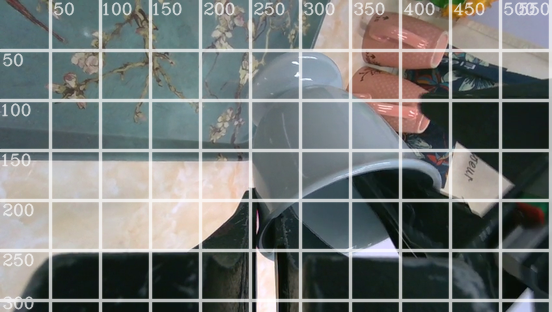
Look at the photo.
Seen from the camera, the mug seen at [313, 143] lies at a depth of 0.11 m.
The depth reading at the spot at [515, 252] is 0.09 m.
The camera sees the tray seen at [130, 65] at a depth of 0.17 m.
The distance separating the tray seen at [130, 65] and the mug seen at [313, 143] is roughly 0.13 m.
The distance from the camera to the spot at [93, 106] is 0.16 m.
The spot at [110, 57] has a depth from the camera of 0.16 m.
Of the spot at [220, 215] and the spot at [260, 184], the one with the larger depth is the spot at [220, 215].
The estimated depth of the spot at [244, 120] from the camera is 0.26 m.
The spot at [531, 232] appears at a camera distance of 0.09 m.
